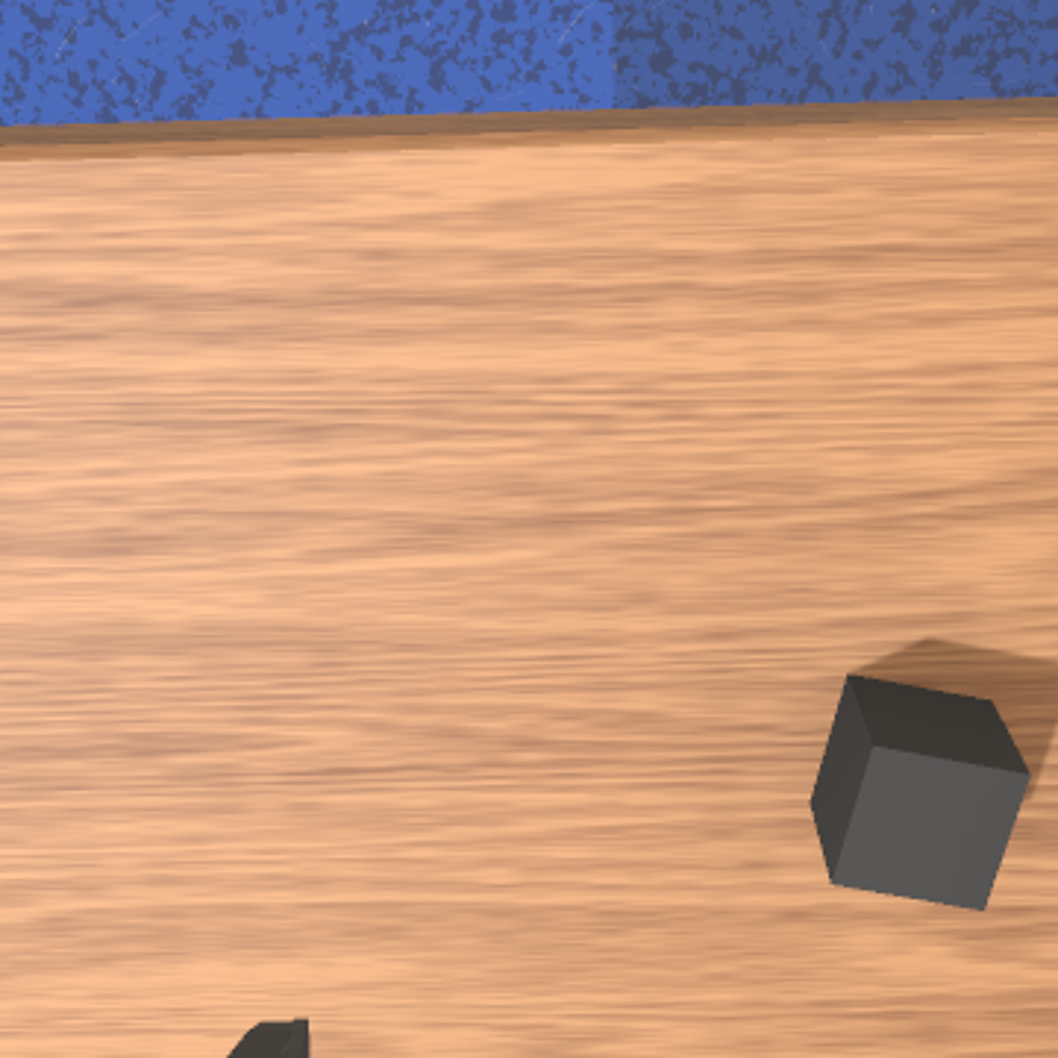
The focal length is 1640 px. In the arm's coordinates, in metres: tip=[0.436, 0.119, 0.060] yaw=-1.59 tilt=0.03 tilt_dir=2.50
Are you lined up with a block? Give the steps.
Block: at (918, 792)
Going straight down, the gripper lands at: (659, 397)
Error right in the picture ≈ 0.040 m
Error up in the picture ≈ -0.055 m
Picture right, in the arm's axes = (cos(yaw), sin(yaw)) = (cos(-1.59), sin(-1.59)) = (-0.019, -1.000)
Picture up, in the arm's axes = (-sin(yaw), cos(yaw)) = (1.000, -0.019)
Move = error right * picture right + error up * picture up = 0.040 * (-0.019, -1.000) + (-0.055) * (1.000, -0.019) = (-0.056, -0.039) m
New position = tip + move = (0.436, 0.119) + (-0.056, -0.039) = (0.380, 0.080) m
Distance to move = sqrt((-0.056)^2 + (-0.039)^2) = 0.068 m
Lined up (within 0.02 m)? 0.068 >= 0.02, so no
